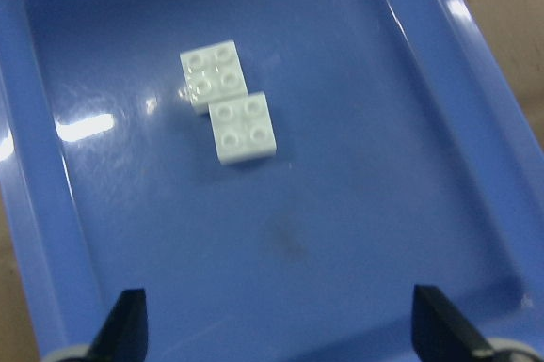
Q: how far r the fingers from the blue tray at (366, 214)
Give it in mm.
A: 100
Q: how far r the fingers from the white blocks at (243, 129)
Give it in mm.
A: 98
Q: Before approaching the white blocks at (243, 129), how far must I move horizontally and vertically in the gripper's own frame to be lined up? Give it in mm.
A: left by 13, up by 55
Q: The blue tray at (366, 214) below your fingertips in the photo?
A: no
